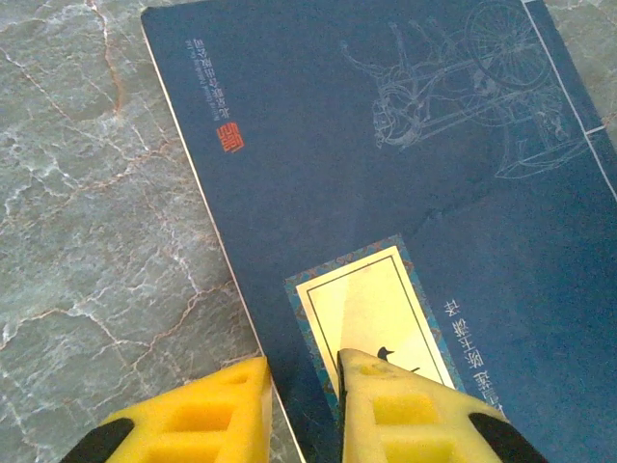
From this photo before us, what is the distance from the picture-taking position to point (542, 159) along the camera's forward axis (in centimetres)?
11.5

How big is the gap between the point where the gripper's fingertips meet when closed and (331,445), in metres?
0.020

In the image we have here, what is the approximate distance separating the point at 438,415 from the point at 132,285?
0.076m

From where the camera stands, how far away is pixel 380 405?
2.78 inches

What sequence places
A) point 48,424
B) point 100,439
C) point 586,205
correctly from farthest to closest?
1. point 586,205
2. point 48,424
3. point 100,439

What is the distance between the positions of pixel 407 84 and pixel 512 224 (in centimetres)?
5.1

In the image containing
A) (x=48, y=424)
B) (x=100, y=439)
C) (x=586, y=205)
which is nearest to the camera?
(x=100, y=439)

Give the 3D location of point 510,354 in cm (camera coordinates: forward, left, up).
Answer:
(10.4, -5.7, -3.4)

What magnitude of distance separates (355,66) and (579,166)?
0.253 feet

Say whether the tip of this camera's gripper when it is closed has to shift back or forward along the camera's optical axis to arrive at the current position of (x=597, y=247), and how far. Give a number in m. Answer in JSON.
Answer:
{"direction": "forward", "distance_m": 0.020}

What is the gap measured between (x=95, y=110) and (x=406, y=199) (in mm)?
88

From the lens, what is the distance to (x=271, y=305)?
98 millimetres

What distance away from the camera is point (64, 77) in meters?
0.101

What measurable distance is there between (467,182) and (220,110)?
73mm

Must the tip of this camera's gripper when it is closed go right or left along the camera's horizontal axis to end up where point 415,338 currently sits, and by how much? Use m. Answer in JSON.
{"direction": "right", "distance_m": 0.028}

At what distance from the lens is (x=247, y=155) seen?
103mm

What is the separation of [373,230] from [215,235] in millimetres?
43

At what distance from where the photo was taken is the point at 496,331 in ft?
0.343

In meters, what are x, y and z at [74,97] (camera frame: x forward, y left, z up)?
(0.101, 0.062, 0.036)

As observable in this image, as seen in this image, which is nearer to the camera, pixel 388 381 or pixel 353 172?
pixel 388 381

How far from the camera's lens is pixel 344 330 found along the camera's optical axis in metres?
0.099

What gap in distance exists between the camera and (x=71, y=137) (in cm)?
9.9

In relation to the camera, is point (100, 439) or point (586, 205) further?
point (586, 205)

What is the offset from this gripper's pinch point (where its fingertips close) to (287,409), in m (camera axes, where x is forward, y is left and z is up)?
(0.001, 0.005, -0.010)

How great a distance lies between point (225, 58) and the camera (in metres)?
0.106

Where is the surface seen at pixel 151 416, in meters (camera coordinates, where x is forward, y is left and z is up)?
(0.065, 0.026, -0.032)

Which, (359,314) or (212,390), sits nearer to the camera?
(212,390)
